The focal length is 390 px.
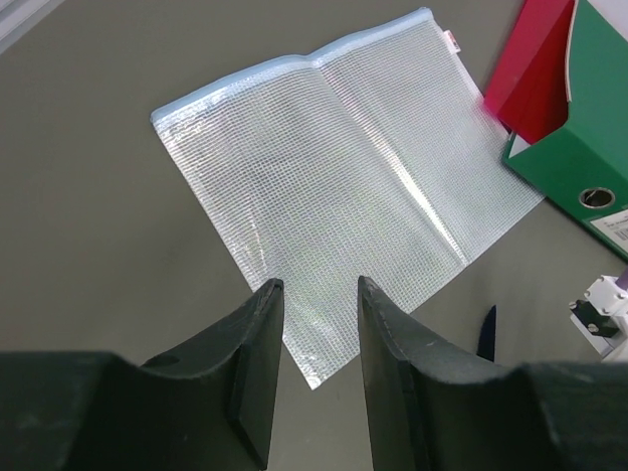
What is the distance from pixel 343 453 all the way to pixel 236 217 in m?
0.19

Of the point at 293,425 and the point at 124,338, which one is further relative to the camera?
the point at 293,425

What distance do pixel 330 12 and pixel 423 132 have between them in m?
0.15

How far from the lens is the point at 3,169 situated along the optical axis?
10.24 inches

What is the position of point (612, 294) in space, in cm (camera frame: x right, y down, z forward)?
(19.0, 3.7, 24.6)

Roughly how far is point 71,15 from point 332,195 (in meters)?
0.24

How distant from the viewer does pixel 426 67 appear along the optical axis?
0.40m

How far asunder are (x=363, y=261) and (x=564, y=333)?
22.7 cm

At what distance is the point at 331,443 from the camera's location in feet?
0.95

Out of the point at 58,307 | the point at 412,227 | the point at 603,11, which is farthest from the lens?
the point at 603,11

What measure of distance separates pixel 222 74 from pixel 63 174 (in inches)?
5.70

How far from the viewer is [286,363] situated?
0.29m

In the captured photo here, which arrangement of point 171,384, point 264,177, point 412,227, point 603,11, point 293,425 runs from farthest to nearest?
point 603,11
point 412,227
point 264,177
point 293,425
point 171,384

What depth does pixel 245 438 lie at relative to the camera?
75mm

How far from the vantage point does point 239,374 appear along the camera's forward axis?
7.1cm

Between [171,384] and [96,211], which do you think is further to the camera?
[96,211]

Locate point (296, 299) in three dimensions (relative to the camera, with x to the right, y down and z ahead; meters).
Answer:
(-0.013, 0.049, 0.304)

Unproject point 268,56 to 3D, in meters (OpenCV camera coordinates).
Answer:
(-0.040, -0.157, 0.345)

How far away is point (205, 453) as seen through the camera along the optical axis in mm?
59

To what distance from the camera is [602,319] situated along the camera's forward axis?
243 millimetres

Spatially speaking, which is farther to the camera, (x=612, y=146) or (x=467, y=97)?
(x=467, y=97)

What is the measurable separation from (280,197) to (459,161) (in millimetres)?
190

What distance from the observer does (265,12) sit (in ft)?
1.17
